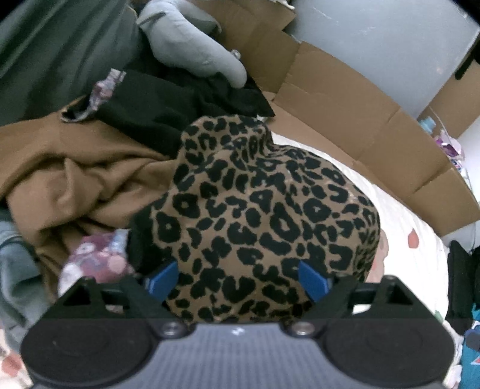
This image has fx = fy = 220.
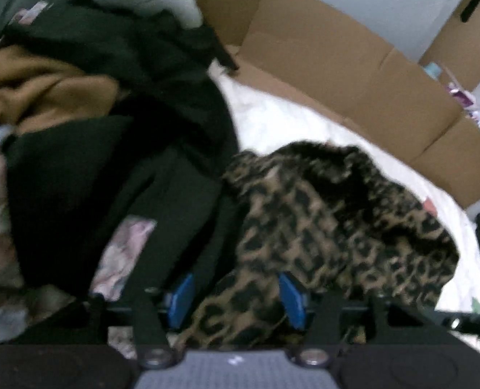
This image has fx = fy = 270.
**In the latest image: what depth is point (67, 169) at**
approx. 143 mm

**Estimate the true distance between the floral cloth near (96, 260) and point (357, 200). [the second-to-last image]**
approx. 217 mm

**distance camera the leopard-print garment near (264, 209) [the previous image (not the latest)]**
approx. 166 mm

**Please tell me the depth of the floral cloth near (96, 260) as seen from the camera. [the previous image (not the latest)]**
approx. 108 mm

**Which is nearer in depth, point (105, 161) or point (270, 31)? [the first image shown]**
point (105, 161)

